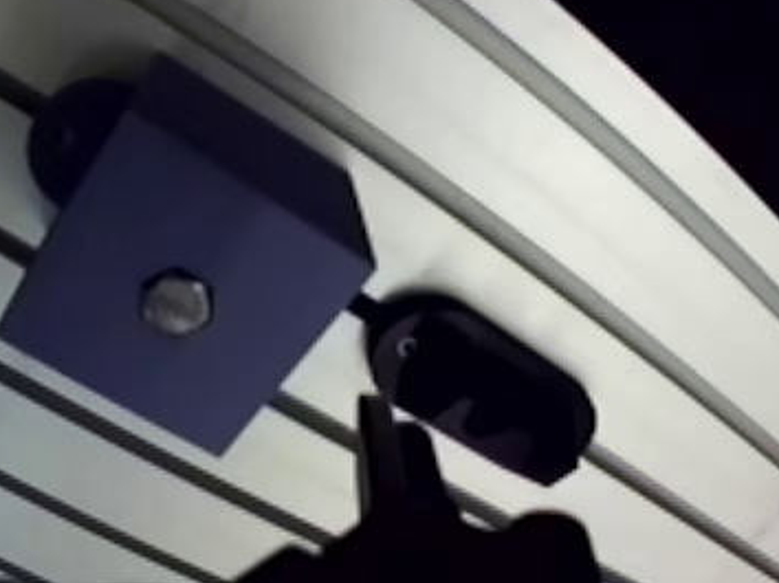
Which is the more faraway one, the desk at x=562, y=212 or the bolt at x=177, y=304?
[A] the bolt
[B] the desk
B
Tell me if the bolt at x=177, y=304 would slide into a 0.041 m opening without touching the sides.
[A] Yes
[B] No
A
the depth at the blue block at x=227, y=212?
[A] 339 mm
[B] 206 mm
B
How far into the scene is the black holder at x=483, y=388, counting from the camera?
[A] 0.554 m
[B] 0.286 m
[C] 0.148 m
B
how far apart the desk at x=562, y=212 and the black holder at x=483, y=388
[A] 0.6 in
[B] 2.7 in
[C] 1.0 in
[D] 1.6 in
B
